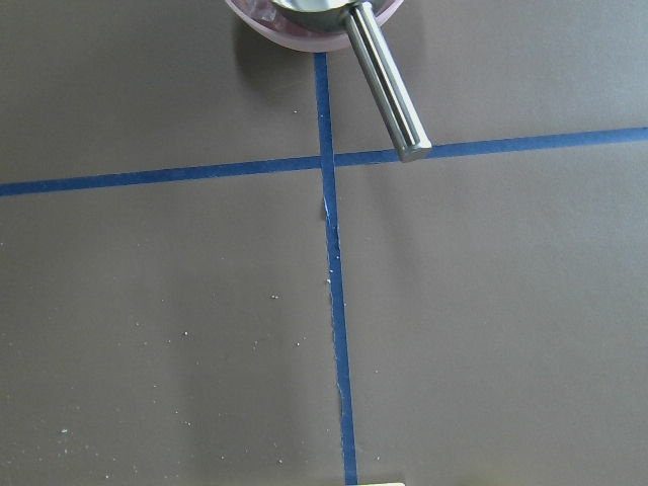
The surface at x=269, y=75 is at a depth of 37.3cm.
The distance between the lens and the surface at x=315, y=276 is 37.1cm.
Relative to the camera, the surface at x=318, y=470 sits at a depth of 37.1cm.
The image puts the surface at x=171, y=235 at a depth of 37.7cm.
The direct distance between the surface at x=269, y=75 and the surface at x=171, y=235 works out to 15.0cm.
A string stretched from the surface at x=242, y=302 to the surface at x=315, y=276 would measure 6.2cm.
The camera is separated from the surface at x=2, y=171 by 38.5cm.
